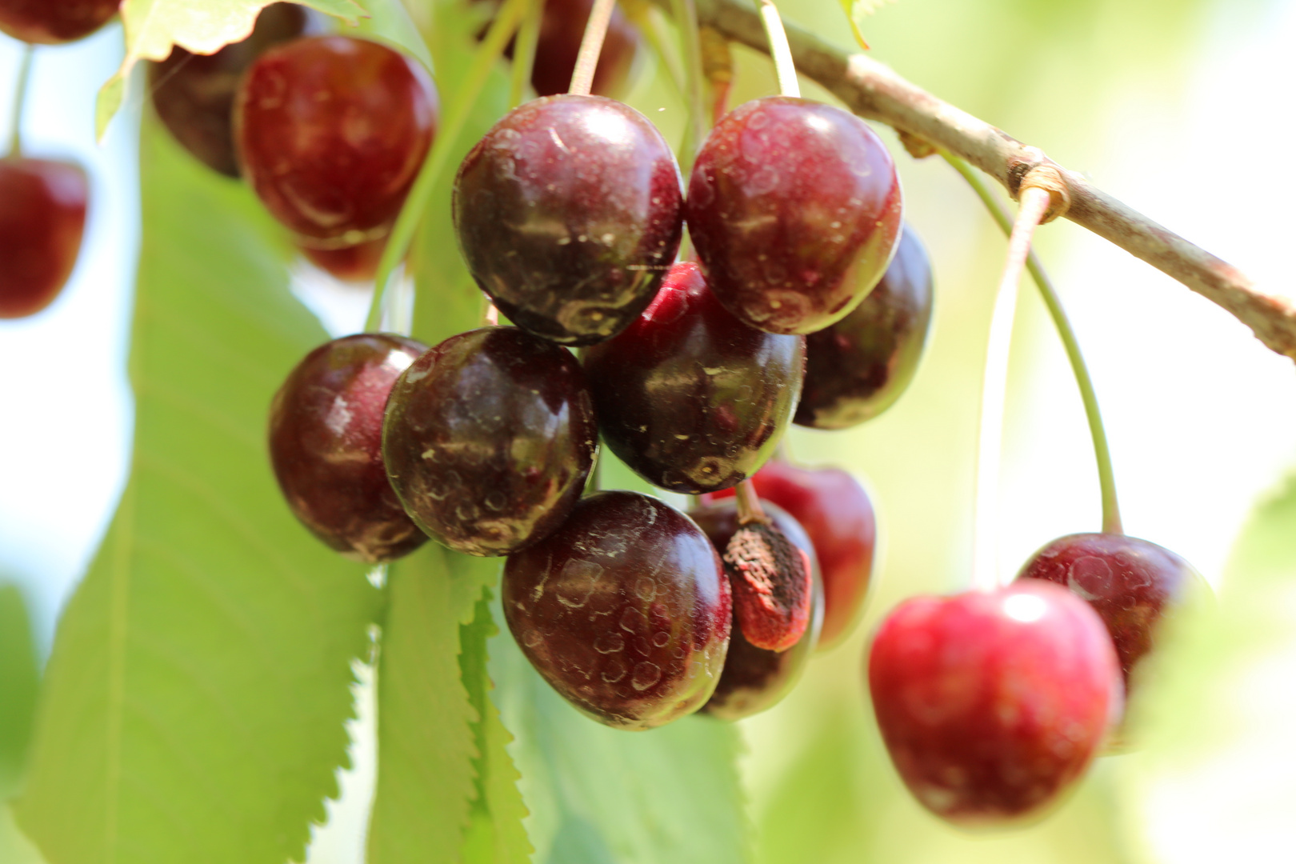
Query: Find the true width of the dark red cherry located at (993,698). Measure in mm.
Result: 21 millimetres
Query: In terms of distance to the camera, which is greater: the long green stem located at (1068,347) or the dark red cherry located at (993,698)?
Result: The long green stem
Query: How long is the cherry stem located at (999,389) in reality? Measure in mm.
Result: 36 millimetres
Query: Now find how far the dark red cherry located at (993,698) is from the cherry stem located at (999,389). Measure in mm.
Result: 28 millimetres
